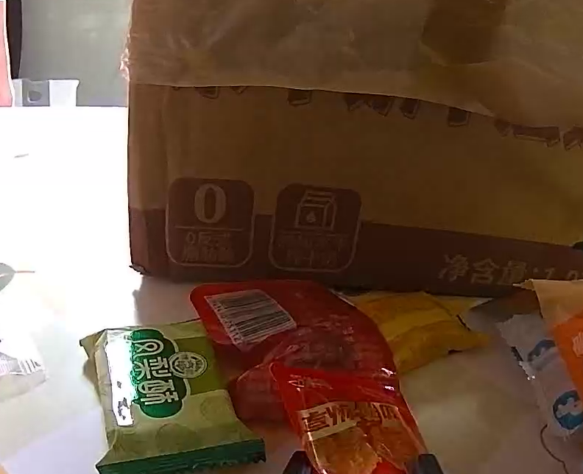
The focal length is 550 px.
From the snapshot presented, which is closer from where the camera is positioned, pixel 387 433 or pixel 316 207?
pixel 387 433

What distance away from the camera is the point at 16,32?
3.805 ft

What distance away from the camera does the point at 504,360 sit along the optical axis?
225 mm

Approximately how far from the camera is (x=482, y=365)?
0.221m

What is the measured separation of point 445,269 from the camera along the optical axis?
250mm

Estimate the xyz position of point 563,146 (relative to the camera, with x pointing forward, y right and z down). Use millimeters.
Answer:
(218, 116, -44)

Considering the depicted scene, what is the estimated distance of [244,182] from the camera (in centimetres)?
22.2

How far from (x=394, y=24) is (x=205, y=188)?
97mm

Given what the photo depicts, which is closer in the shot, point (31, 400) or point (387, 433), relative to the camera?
point (387, 433)

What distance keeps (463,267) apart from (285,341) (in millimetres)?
104

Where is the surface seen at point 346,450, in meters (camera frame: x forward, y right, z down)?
(0.141, 0.014, 0.058)

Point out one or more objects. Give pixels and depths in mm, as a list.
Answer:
- green biscuit pack (166,405): 161 mm
- yellow packet (417,324): 224 mm
- red snack packet (365,450): 142 mm
- larger red packet (299,332): 196 mm
- big cardboard box (431,82): 201 mm

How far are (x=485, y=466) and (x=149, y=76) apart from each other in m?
0.187

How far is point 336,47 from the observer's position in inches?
7.61

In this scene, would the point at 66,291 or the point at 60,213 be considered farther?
the point at 60,213

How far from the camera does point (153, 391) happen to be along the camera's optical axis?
16.6 centimetres

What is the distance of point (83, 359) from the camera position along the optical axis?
199 mm

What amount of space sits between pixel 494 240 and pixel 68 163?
27.6cm
